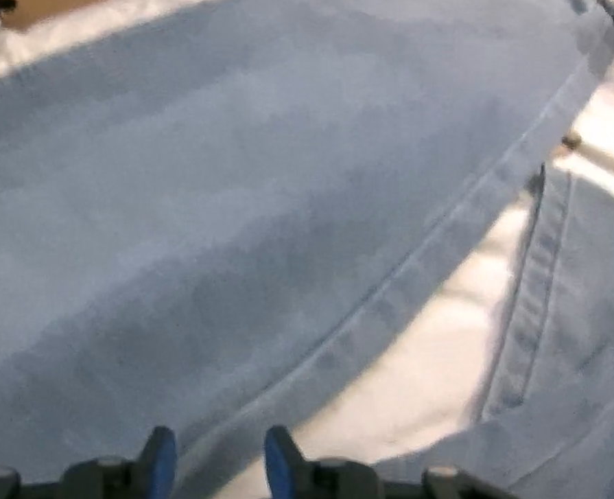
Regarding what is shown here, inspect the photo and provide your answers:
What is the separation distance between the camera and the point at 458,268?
0.699 feet

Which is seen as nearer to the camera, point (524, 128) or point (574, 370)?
point (574, 370)

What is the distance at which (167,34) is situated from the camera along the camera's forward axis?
0.908 ft

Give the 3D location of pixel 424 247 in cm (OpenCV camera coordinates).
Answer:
(4.9, -0.2, 20.9)

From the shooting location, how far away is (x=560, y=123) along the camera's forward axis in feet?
0.898

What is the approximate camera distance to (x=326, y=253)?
20.1 centimetres

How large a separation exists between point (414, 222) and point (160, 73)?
0.157 m

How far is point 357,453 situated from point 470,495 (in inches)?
3.33

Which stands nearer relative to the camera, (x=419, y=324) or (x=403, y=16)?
(x=419, y=324)

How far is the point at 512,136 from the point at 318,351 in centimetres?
16.9

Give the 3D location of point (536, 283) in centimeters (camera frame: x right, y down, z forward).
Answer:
(9.8, 1.2, 20.1)

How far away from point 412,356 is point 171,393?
9.0 cm

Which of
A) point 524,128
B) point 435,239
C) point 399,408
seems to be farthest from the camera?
point 524,128

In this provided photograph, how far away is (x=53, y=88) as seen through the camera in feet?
0.797

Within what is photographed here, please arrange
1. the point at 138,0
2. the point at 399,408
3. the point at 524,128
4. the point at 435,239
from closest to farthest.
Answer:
the point at 399,408, the point at 435,239, the point at 524,128, the point at 138,0

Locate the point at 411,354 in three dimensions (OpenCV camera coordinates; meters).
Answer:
(0.040, 0.039, 0.188)

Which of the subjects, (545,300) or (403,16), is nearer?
(545,300)

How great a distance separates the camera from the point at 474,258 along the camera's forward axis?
0.216m

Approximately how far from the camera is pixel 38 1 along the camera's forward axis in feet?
1.382

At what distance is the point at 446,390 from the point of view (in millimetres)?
179

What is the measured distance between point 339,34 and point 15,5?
11.92 inches

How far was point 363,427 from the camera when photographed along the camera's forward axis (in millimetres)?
169

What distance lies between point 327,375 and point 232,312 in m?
0.040
